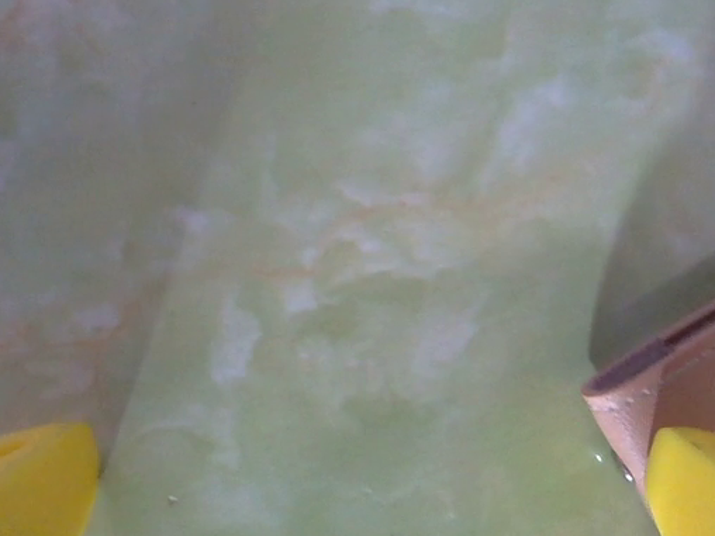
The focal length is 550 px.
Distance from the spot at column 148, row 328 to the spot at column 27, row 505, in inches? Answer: It's about 1.3 in.
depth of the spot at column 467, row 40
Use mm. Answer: It's about 109 mm away.
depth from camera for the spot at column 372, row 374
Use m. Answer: Looks like 0.104 m.
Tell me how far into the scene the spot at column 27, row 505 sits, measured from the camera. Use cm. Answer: About 7.9 cm from the camera.
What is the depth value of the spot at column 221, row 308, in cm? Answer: About 10.1 cm from the camera.
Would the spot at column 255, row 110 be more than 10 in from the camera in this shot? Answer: no
